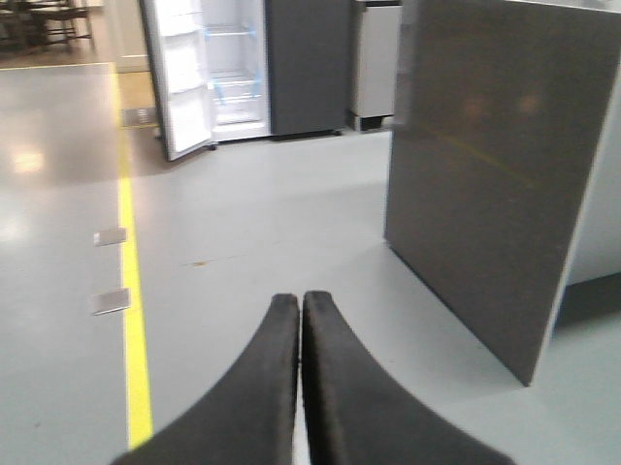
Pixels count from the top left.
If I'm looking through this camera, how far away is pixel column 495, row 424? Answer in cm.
about 114.4 centimetres
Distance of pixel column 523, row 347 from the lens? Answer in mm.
about 1239 millimetres
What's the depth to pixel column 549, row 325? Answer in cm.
about 115.8 centimetres
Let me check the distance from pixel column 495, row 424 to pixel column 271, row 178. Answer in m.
about 1.589 metres
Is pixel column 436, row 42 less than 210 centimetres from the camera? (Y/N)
Y
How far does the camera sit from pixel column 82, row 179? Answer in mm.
about 2464 millimetres
